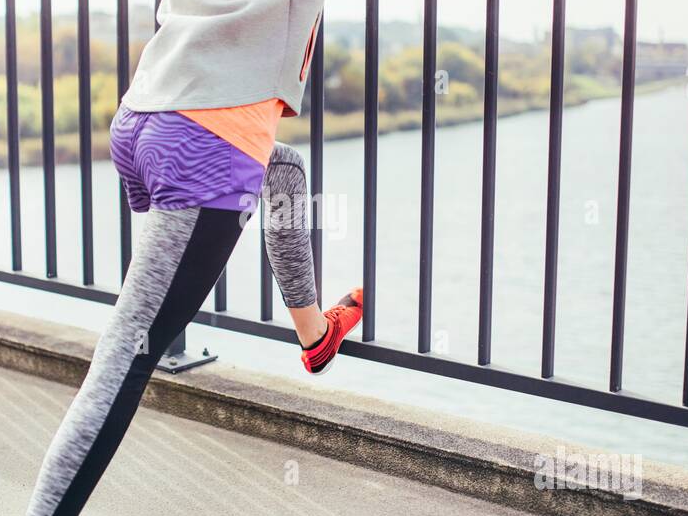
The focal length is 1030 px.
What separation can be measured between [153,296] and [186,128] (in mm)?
252

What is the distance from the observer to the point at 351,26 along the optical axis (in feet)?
8.60

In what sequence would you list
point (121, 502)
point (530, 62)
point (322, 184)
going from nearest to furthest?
point (121, 502) → point (322, 184) → point (530, 62)

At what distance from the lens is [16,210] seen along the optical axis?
2.85 m

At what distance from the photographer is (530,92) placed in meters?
4.41

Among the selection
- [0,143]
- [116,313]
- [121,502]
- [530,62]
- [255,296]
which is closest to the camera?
[116,313]

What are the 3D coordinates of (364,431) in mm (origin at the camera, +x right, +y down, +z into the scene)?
(42, 360, 2133)

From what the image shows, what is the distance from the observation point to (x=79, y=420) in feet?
4.79

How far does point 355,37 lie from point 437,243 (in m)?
4.07

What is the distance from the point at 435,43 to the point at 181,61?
72 centimetres

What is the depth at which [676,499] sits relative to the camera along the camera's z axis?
1816mm

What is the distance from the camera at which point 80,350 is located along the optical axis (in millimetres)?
2608

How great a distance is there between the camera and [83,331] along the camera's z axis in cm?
280

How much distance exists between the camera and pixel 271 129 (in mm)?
1597

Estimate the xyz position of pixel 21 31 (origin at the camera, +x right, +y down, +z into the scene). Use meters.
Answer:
(-1.01, -0.71, 3.16)

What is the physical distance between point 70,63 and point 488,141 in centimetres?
138

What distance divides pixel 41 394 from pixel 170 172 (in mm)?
1277

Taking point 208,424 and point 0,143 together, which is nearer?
point 208,424

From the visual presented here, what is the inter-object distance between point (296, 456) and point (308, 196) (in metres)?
0.58

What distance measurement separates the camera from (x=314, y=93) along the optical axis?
2.27 metres

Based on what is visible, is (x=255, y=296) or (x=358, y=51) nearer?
(x=358, y=51)

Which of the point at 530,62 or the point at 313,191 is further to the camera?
the point at 530,62

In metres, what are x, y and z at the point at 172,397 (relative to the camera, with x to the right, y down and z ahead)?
(-0.41, 0.33, 2.44)
